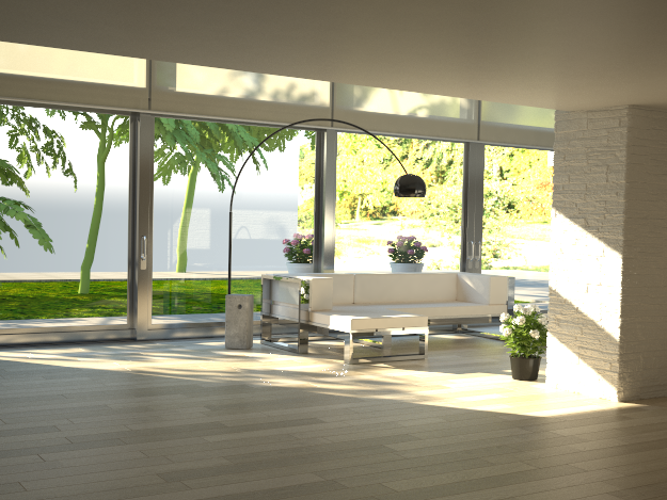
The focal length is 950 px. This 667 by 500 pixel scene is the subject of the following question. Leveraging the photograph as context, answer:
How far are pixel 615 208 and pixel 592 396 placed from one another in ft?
4.20

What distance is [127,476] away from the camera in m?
4.21

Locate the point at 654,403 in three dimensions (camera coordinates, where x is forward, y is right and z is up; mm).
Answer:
(6073, 2111, -1011)

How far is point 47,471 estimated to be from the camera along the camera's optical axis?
14.0 ft

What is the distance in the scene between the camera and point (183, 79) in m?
8.78

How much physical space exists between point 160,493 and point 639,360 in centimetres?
356

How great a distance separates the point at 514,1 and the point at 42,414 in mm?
3623

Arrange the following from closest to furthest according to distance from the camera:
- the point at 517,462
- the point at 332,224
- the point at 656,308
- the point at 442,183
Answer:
1. the point at 517,462
2. the point at 656,308
3. the point at 332,224
4. the point at 442,183

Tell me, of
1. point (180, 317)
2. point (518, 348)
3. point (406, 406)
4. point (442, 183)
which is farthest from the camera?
point (442, 183)

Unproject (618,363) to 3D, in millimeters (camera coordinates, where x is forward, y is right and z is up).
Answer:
(6097, 1873, -744)

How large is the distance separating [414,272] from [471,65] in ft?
16.2

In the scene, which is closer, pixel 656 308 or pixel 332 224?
pixel 656 308

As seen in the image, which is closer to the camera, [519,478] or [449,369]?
[519,478]

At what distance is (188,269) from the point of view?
9.03 metres

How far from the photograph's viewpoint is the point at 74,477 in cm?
419

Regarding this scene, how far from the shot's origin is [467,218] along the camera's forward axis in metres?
10.5

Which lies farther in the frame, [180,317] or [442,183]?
[442,183]

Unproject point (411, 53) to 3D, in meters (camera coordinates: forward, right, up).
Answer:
(4.54, 0.37, 0.94)

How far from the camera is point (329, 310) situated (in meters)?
8.22

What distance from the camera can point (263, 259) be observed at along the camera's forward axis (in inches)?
371

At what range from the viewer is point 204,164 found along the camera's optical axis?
9.07m

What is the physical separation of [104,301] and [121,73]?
6.70 ft

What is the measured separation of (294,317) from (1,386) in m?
2.75
